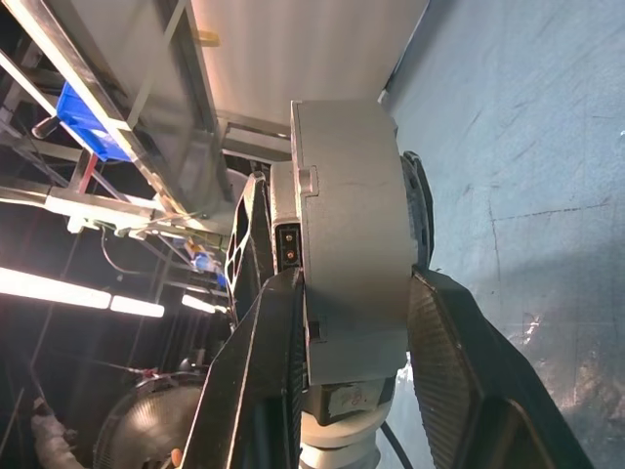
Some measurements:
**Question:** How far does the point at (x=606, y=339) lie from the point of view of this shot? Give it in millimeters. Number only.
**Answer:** 154

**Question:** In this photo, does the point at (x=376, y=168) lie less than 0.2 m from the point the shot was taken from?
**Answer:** yes

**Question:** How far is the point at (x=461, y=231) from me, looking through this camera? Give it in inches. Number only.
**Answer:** 12

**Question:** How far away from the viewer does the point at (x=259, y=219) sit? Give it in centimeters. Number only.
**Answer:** 12

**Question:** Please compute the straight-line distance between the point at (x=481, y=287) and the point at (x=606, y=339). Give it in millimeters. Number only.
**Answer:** 100

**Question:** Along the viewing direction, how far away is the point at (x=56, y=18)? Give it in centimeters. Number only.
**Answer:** 37

